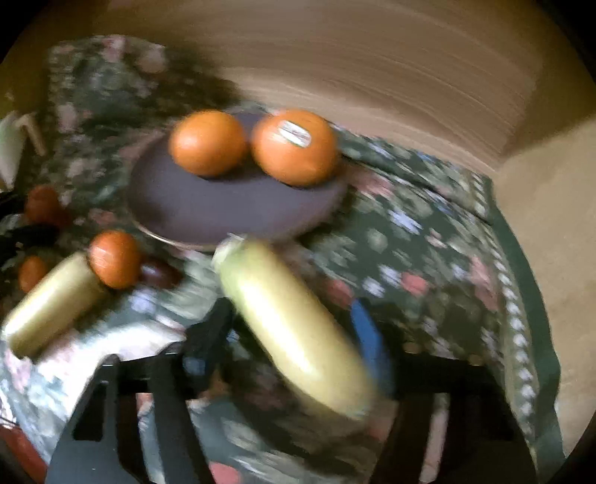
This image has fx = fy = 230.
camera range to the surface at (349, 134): 258 millimetres.
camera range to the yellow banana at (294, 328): 89 millimetres.
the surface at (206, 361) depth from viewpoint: 67 millimetres.
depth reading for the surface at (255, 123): 229 millimetres.
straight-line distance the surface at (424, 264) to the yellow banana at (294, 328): 131 millimetres.
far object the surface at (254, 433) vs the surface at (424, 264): The surface at (424, 264).
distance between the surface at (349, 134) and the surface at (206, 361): 281 millimetres.
